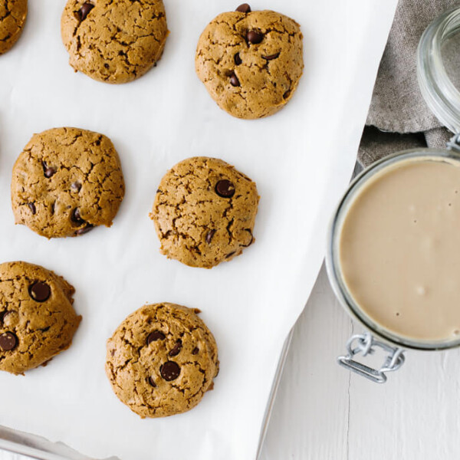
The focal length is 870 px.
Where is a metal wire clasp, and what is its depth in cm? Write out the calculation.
Pixel: (369, 349)
Endpoints: (346, 350), (402, 365)
Apparent size = sqrt((402 - 346)**2 + (365 - 350)**2) = 58 px
Real size ~ 2.9 cm
Distance from the camera = focal length * real size / apparent size = 870 * 2.9 / 58 = 43.5 cm
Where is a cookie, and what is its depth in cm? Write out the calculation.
Pixel: (161, 359)
Endpoints: (132, 410), (193, 310)
Apparent size = sqrt((193 - 132)**2 + (410 - 310)**2) = 117 px
Real size ~ 6.4 cm
Distance from the camera = focal length * real size / apparent size = 870 * 6.4 / 117 = 47.6 cm
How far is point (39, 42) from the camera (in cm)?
51.0
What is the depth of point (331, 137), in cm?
48.0
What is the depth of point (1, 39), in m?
0.500
